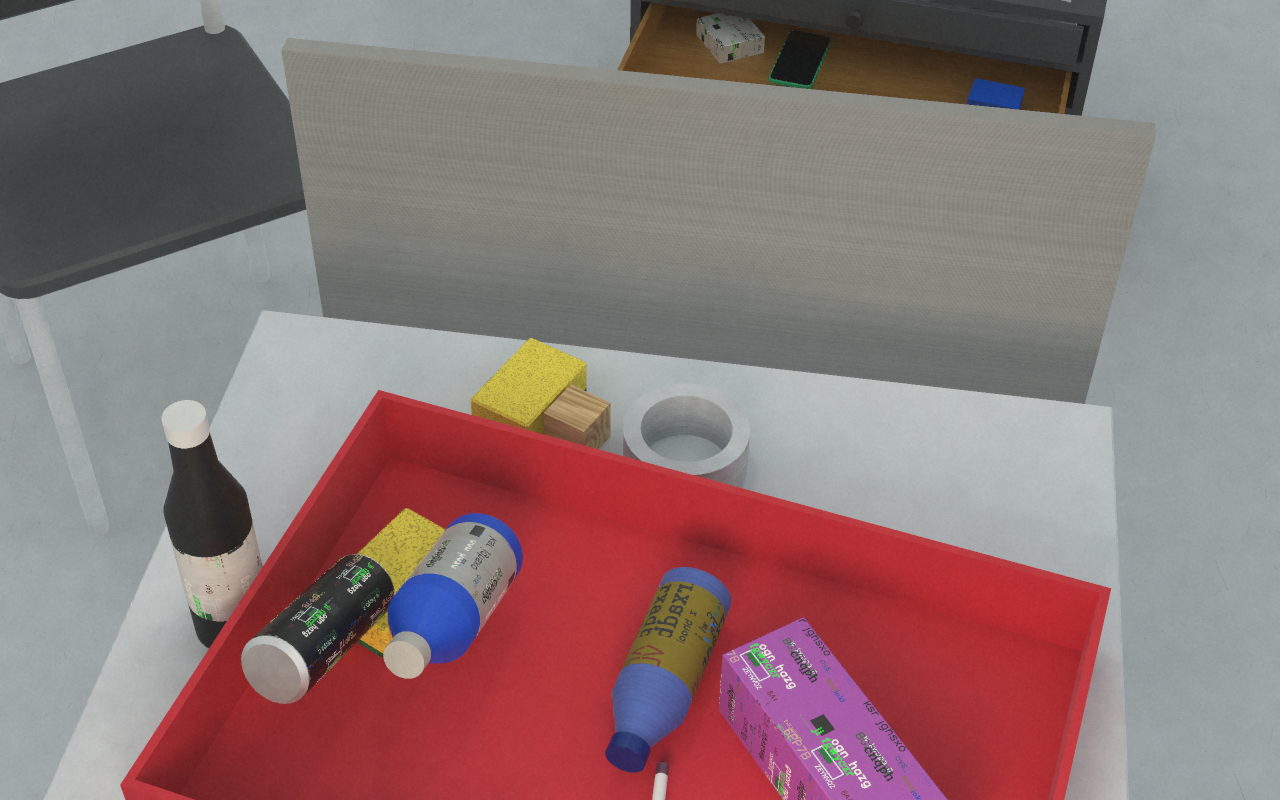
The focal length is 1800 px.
How far is the sponge near 528,386 from me, looking through this camera in meters? -> 1.53 m
2 m: is the bottle near 665,663 farther than that from the camera? Return a boolean. -> false
How long would a straight line from the bottle near 665,663 to the can near 317,629 be in meters? -> 0.25 m
I want to know how far the sponge near 528,386 is from pixel 806,187. (Unit: meters) -> 0.34 m
Please estimate how far pixel 863,398 lies from pixel 1006,574. (Unit: meters) -> 0.27 m
